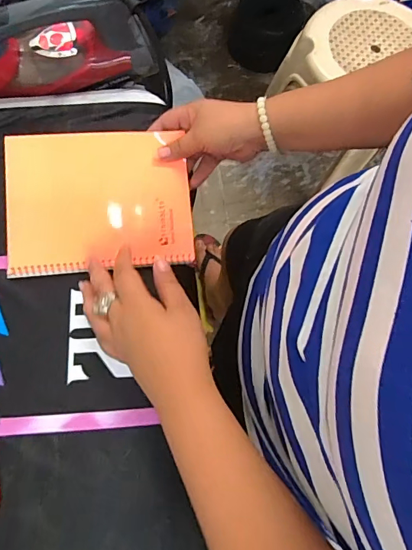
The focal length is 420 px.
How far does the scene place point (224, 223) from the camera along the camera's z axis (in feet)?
4.26

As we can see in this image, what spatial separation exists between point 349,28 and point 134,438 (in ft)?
3.00

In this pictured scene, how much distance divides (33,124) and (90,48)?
0.431ft

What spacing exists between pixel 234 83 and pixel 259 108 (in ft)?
3.60

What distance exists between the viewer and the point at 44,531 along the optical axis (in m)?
0.40

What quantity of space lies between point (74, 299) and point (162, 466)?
18.0 cm

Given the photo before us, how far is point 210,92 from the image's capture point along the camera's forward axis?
1.38 metres

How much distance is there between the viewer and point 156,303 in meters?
0.38

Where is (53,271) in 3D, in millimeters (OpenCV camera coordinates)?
(-167, -12, 452)

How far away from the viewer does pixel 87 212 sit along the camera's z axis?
0.46 metres

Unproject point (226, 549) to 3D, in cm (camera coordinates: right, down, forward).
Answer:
(1.0, 16.6, 31.1)

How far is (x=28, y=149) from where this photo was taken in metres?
0.43

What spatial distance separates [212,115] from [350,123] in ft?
0.45

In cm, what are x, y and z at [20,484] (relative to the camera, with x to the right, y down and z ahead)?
(-16.9, 17.7, 41.2)

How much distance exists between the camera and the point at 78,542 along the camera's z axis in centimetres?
40.6

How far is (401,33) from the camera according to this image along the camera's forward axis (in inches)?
34.63

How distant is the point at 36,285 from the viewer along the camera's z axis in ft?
1.48
